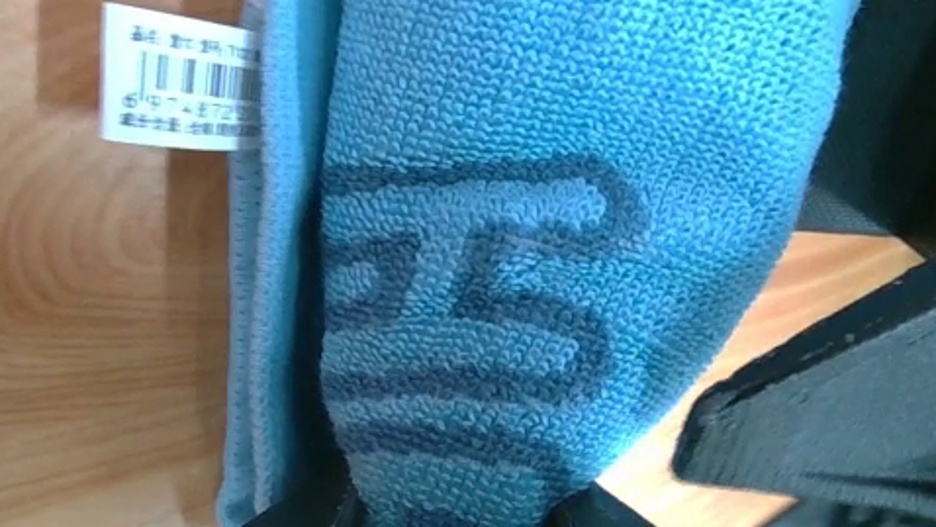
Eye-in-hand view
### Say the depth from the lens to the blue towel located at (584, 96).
9.1 cm

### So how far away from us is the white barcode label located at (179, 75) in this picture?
9.9 cm

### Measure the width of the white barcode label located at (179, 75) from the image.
2.0 cm

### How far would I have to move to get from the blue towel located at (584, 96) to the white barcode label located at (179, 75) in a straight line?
5.3 cm

